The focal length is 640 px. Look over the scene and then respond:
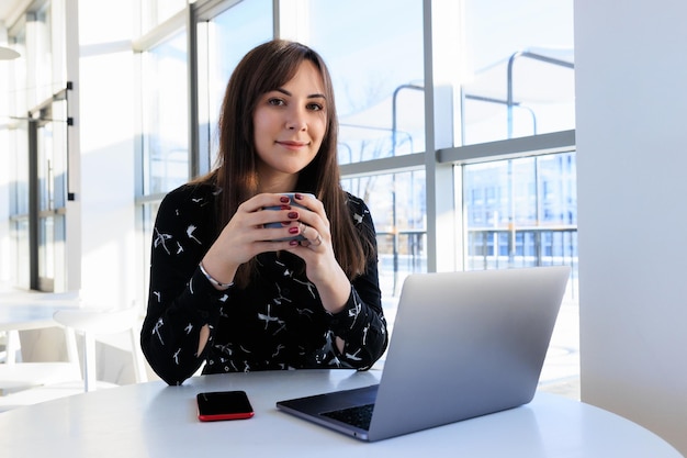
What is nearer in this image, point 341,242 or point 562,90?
point 341,242

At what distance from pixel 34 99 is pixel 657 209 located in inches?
240

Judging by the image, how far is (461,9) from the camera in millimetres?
2248

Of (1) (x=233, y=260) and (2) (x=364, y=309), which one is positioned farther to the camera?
(2) (x=364, y=309)

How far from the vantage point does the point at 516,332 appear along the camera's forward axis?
0.93 m

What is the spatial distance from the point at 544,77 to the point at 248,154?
101 centimetres

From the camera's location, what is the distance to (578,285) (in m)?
1.45

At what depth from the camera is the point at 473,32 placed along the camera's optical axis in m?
2.21

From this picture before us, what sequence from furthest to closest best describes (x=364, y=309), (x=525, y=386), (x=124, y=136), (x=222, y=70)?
(x=124, y=136)
(x=222, y=70)
(x=364, y=309)
(x=525, y=386)

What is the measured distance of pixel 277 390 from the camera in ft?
3.78

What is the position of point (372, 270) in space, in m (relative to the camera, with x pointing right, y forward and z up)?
(0.07, 1.52, -0.10)

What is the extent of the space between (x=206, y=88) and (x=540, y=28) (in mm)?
2555

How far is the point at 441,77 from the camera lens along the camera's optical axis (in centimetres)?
220

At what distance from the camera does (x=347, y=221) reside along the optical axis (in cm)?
150

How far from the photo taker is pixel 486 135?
2.16 metres

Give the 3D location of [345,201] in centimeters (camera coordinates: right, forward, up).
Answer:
(0, 154, 7)

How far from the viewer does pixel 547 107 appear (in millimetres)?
1923

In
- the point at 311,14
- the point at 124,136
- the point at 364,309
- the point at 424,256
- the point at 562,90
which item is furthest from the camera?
the point at 124,136

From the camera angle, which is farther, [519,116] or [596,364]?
[519,116]

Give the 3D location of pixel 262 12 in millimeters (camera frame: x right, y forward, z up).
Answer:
(-436, 3439, 1169)

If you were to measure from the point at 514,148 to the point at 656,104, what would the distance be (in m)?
0.64

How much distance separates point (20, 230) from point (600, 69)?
21.3 feet

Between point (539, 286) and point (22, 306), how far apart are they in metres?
2.91
